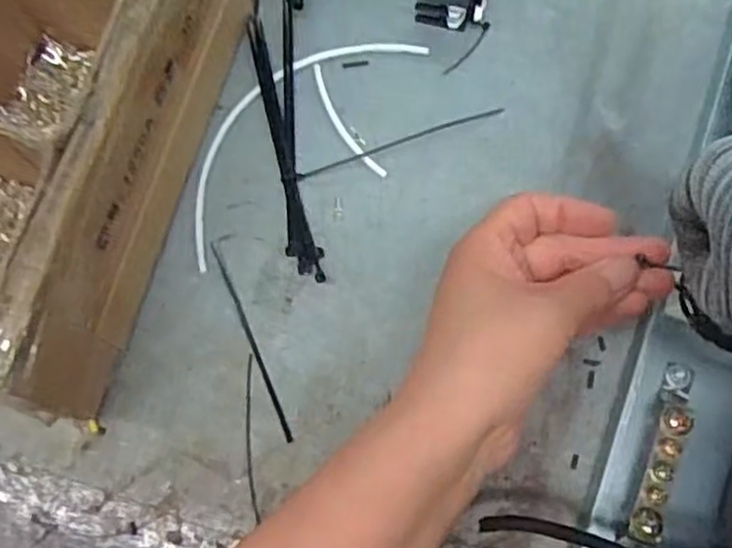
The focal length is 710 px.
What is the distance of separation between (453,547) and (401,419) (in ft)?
0.32

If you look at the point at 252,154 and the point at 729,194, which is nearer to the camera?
the point at 729,194

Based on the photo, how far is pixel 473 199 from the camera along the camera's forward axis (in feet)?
1.27

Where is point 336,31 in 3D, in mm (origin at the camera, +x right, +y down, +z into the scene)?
(-17, -140, 412)

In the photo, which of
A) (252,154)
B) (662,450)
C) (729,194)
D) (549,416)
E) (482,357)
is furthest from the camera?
(252,154)

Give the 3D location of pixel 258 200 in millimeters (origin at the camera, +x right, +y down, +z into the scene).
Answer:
(-59, -40, 387)

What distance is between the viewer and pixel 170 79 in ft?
1.12

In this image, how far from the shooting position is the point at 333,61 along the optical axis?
40.7cm

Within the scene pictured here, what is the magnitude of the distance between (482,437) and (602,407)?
10.1 centimetres

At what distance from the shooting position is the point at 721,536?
1.074 feet

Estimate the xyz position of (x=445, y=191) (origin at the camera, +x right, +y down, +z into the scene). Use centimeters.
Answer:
(4.3, -4.5, 38.7)

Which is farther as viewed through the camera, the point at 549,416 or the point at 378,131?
the point at 378,131

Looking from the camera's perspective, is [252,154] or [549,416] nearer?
[549,416]

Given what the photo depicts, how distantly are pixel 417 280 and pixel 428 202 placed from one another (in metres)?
0.04

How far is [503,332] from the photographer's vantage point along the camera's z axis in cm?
28.8

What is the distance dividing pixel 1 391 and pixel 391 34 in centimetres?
27.8

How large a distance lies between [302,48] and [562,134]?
15.5 cm

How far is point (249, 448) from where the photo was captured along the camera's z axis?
354mm

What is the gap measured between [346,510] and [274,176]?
19.0cm

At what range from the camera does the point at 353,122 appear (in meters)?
0.40

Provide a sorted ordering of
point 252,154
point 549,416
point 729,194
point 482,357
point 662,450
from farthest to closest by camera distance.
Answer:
point 252,154 → point 549,416 → point 662,450 → point 482,357 → point 729,194

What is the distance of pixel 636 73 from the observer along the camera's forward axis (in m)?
0.40

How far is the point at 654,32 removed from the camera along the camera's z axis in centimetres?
41.1
